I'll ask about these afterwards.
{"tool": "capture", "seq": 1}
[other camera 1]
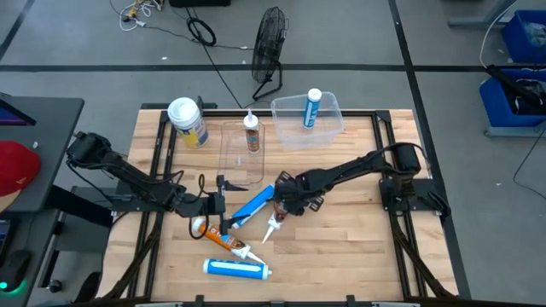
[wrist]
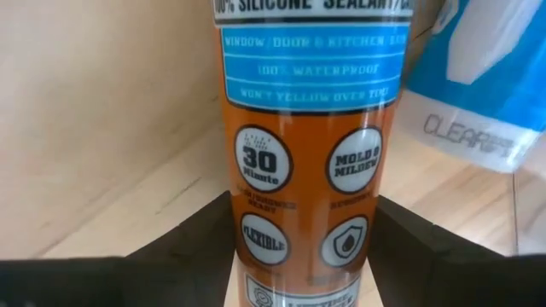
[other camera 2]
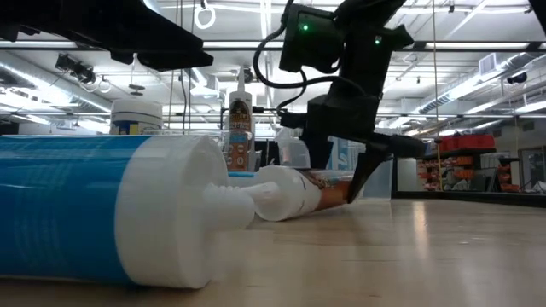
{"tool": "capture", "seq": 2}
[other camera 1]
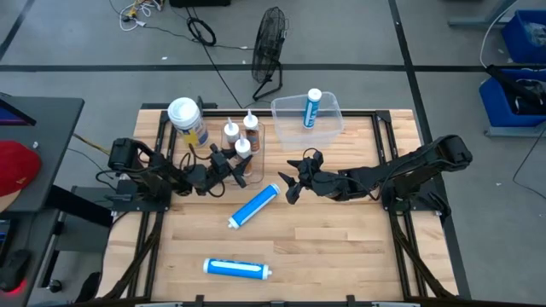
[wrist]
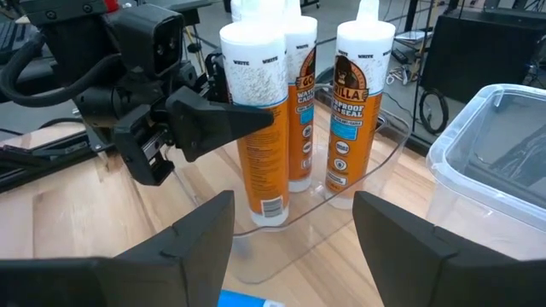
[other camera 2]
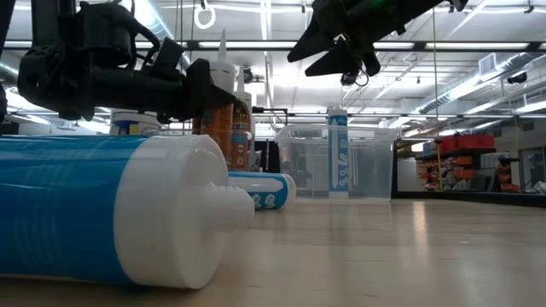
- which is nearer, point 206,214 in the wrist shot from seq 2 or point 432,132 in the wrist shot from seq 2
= point 206,214 in the wrist shot from seq 2
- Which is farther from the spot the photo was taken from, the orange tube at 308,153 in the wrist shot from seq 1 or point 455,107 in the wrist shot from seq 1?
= point 455,107 in the wrist shot from seq 1
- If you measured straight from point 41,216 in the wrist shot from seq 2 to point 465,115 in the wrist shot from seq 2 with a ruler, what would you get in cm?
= 54.2
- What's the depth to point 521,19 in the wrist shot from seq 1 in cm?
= 8.0
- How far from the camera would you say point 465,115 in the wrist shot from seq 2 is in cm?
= 25.2
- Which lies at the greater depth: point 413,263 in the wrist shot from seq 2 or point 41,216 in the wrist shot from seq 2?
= point 41,216 in the wrist shot from seq 2
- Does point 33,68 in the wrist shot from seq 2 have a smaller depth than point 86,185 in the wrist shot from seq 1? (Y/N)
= N.
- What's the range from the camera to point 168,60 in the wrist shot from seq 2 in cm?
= 24.6
